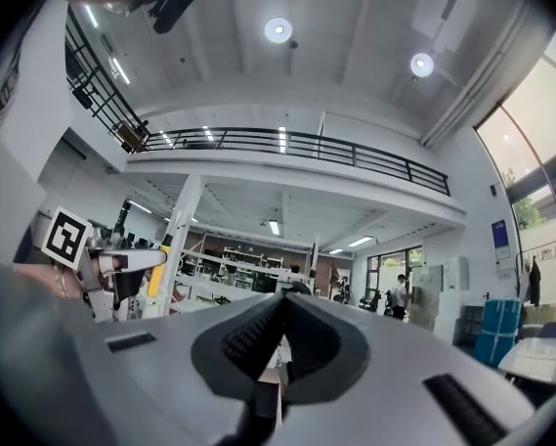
In camera coordinates, the point at column 397, row 197 has a depth of 2.01 m.
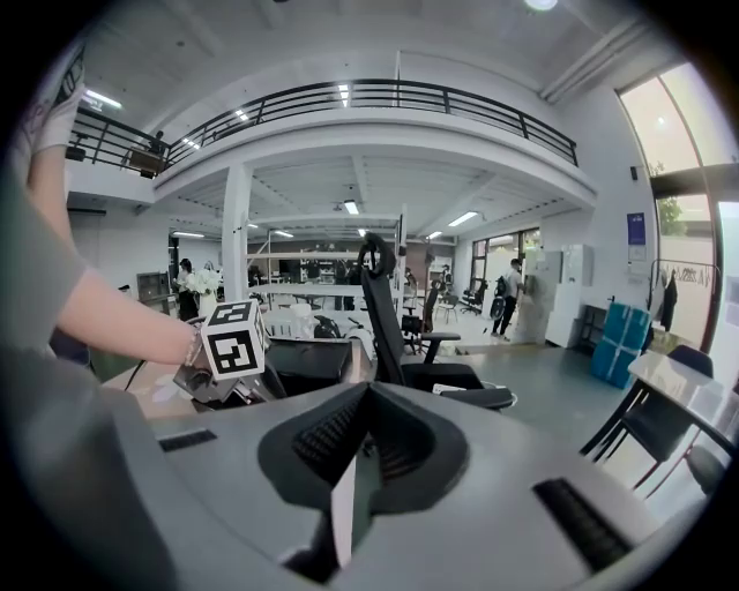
In camera coordinates, the point at column 284, row 192 has a depth of 3.21 m.
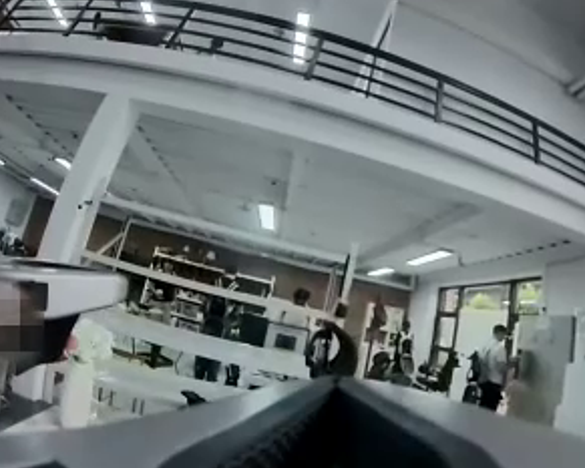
In camera coordinates, the point at column 260, row 109 has a depth of 2.31 m.
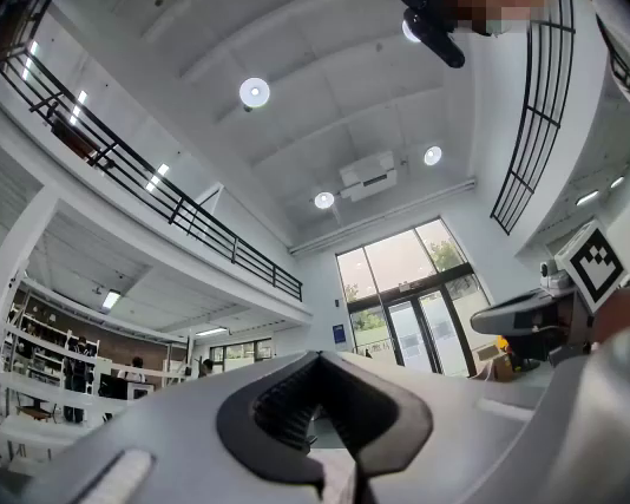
In camera coordinates, the point at column 304, row 126 has a depth of 4.20 m.
